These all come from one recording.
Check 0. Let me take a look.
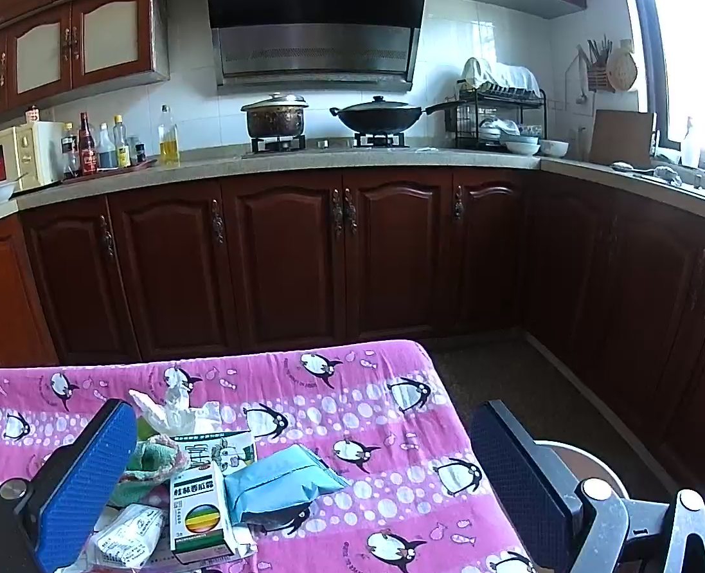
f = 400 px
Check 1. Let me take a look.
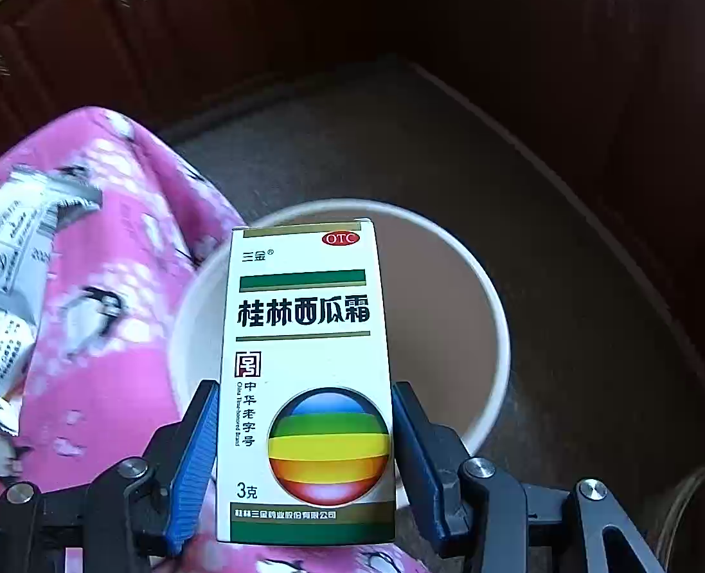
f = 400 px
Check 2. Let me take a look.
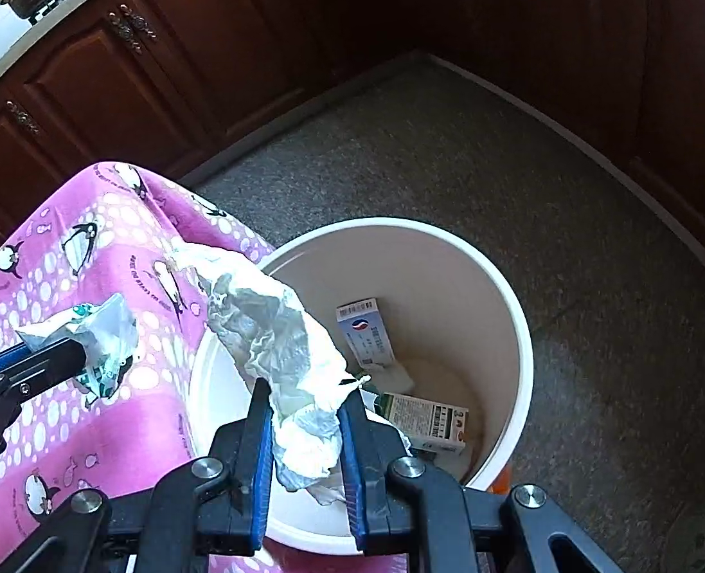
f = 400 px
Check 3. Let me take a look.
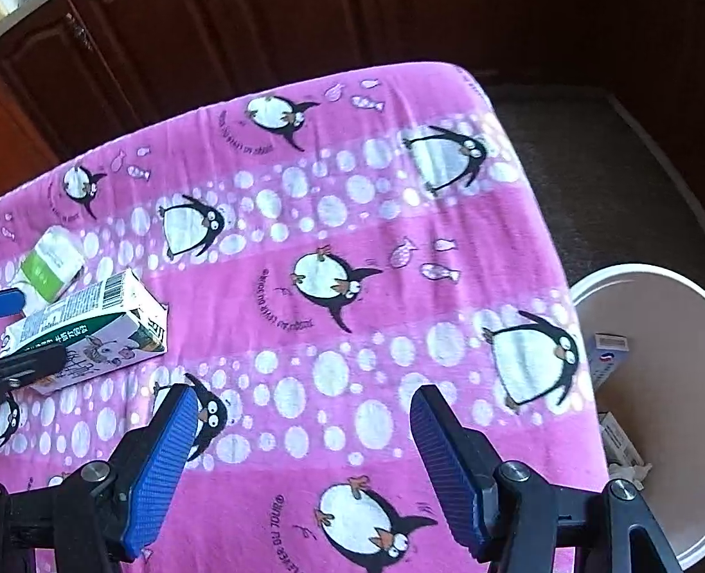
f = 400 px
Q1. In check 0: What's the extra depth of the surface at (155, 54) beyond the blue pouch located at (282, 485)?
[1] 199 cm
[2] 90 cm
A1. [2] 90 cm

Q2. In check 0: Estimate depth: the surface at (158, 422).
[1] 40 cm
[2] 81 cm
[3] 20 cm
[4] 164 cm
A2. [1] 40 cm

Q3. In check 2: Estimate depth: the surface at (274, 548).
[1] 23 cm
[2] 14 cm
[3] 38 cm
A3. [1] 23 cm

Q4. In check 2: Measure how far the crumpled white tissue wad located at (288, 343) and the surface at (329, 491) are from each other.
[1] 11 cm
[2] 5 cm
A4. [2] 5 cm

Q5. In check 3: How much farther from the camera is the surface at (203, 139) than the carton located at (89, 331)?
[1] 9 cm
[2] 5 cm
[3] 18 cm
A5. [1] 9 cm

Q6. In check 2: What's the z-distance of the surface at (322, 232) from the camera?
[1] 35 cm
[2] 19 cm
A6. [1] 35 cm

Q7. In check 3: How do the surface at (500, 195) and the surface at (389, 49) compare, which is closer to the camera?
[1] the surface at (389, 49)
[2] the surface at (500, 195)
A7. [2] the surface at (500, 195)

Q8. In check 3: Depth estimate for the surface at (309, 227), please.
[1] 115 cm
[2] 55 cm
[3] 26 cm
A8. [3] 26 cm

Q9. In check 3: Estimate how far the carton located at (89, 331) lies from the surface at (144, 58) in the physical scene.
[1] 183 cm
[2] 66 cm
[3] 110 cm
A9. [3] 110 cm

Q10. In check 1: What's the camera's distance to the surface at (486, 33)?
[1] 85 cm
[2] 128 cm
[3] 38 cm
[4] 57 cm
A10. [1] 85 cm

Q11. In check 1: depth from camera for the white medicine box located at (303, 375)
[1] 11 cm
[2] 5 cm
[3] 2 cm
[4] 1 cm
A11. [1] 11 cm

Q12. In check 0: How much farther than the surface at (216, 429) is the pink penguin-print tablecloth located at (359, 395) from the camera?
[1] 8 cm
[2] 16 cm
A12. [1] 8 cm

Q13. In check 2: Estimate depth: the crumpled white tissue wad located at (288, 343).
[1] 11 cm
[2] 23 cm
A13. [1] 11 cm

